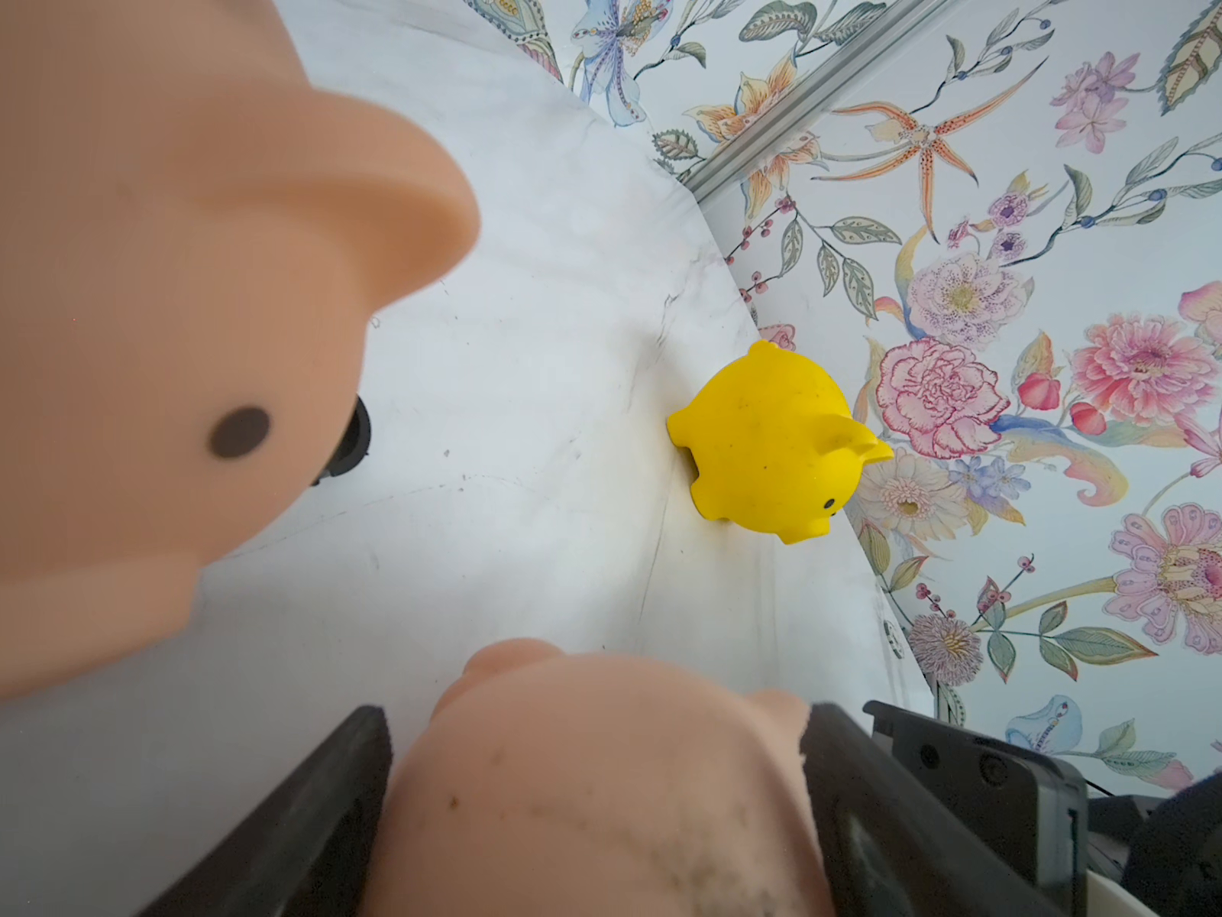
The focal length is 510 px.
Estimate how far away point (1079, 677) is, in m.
0.617
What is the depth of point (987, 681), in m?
0.664
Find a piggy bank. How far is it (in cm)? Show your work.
Position in the image: (780, 447)
Edge pixels: (703, 515), (840, 391)
Size in the image = sqrt((840 - 703)^2 + (515 - 391)^2) = 185 px
Physical size ≈ 10.9 cm
Distance = focal length * physical size / size in the image = 510 * 10.9 / 185 = 30.0 cm
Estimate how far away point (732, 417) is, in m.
0.313
